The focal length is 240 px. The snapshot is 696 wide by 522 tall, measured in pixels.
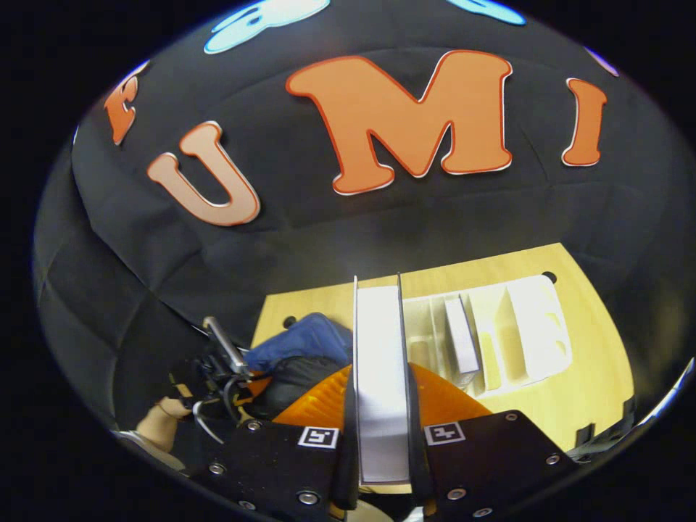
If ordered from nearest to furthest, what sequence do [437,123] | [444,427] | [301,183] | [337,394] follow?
[444,427] < [337,394] < [437,123] < [301,183]

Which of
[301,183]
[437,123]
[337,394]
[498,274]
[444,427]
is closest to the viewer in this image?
[444,427]

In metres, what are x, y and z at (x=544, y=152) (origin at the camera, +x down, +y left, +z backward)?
(-0.265, -0.395, -0.299)

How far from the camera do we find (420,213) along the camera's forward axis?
0.49 m

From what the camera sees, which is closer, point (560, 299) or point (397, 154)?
point (397, 154)

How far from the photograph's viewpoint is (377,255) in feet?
2.07

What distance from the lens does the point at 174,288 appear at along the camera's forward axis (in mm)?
574

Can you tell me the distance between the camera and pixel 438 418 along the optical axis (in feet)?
0.23

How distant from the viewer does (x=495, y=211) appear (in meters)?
0.47

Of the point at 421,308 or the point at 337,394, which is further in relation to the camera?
the point at 421,308

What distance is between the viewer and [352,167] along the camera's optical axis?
1.274ft

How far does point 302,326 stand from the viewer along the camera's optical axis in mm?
582

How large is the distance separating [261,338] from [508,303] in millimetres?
733

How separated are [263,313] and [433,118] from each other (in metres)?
0.82

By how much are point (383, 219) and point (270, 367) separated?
0.50 meters

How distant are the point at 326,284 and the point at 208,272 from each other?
15.38 inches

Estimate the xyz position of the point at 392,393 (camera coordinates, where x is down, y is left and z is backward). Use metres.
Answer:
(0.084, -0.023, -0.110)

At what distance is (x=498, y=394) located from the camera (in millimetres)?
346

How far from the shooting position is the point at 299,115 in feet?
0.98

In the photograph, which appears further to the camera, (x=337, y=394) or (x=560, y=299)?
(x=560, y=299)

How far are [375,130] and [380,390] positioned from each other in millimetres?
386

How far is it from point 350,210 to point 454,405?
0.46 meters

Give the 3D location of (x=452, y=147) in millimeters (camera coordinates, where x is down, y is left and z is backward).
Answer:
(-232, -179, -336)
